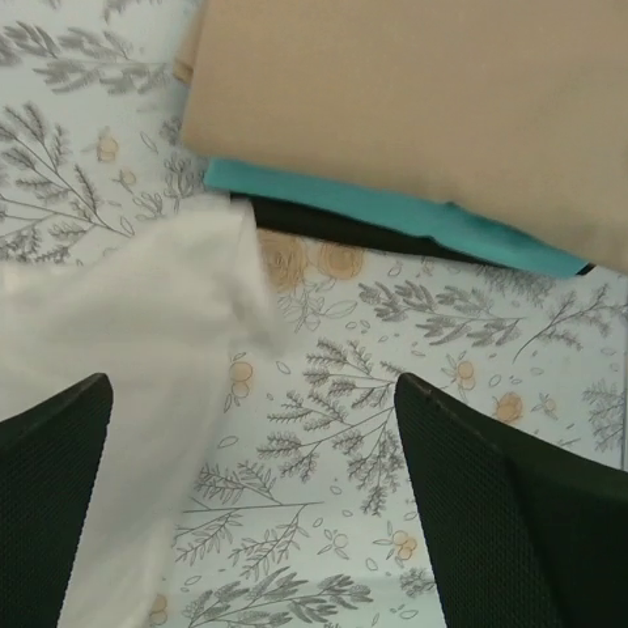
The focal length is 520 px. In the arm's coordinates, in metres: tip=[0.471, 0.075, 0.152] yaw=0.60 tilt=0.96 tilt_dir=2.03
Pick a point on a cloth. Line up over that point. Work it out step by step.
Cloth: pixel (525, 114)
Where the gripper would land: (205, 373)
Offset right in the image ≈ 0.132 m
Offset up in the image ≈ 0.117 m
Image right, in the arm's axes = (cos(yaw), sin(yaw)) = (cos(0.60), sin(0.60)) = (0.825, 0.565)
Image up, in the arm's axes = (-sin(yaw), cos(yaw)) = (-0.565, 0.825)
Move = offset right * image right + offset up * image up = 0.132 * (0.825, 0.565) + 0.117 * (-0.565, 0.825) = (0.043, 0.171) m
Goal = tip + move = (0.471, 0.075) + (0.043, 0.171) = (0.514, 0.246) m
Length of the move = sqrt(0.043^2 + 0.171^2) = 0.176 m
Lined up before the move (within 0.02 m)? 0.176 >= 0.02, so no
